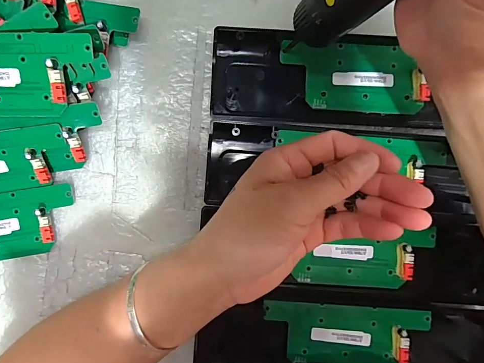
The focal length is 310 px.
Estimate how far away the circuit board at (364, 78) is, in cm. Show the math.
Endpoints: (281, 63), (419, 69)
Real size ~ 11.1 cm
Size in pixels = sqrt((419 - 281)**2 + (69 - 63)**2) = 138 px
Distance = focal length * real size / size in pixels = 310 * 11.1 / 138 = 24.9 cm
